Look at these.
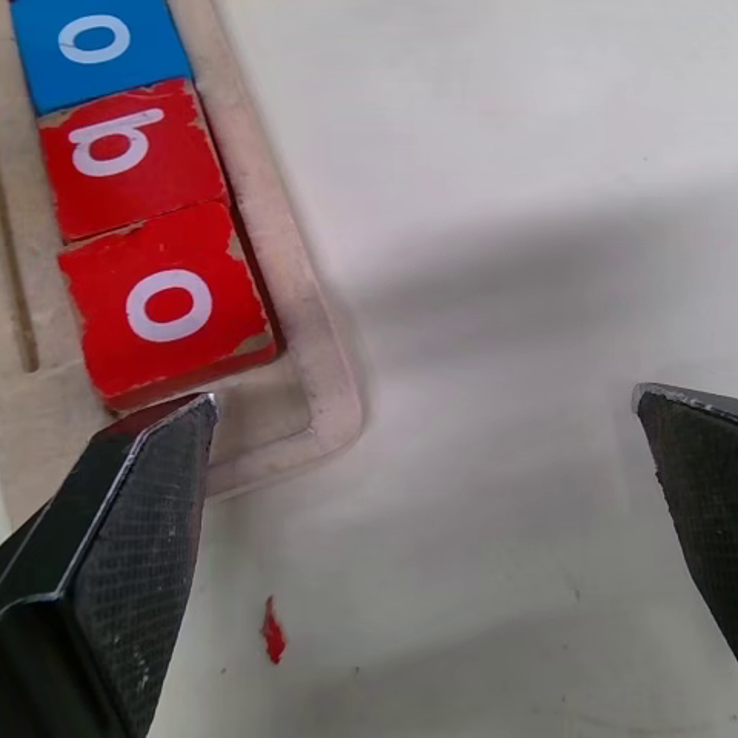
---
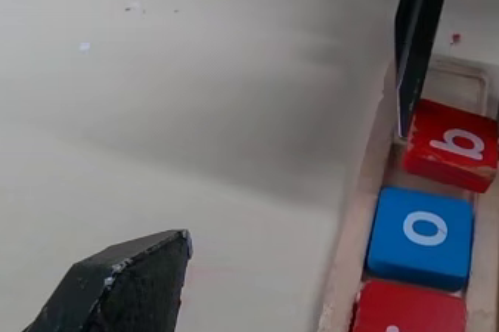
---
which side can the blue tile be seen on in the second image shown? right
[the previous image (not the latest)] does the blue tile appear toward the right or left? left
